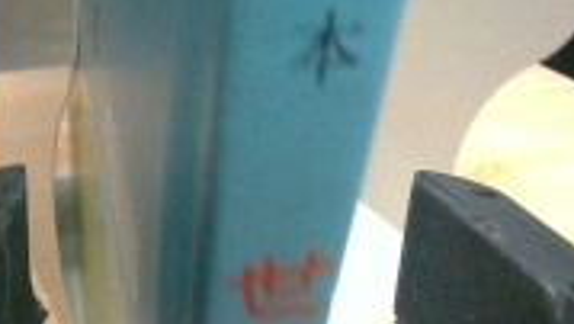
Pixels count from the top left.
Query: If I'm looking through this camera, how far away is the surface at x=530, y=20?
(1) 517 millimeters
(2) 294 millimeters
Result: 2
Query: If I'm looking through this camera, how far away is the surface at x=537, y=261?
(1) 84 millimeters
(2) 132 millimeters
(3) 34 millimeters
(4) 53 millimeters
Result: 1
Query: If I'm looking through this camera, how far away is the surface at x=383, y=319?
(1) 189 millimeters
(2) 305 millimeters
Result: 2
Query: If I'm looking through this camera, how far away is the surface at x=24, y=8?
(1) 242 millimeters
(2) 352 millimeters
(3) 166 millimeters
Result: 1
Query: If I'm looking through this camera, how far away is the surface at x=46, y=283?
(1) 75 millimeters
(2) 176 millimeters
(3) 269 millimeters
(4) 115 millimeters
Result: 3
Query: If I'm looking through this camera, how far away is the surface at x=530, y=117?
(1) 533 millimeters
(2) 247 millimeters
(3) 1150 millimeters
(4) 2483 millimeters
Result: 1
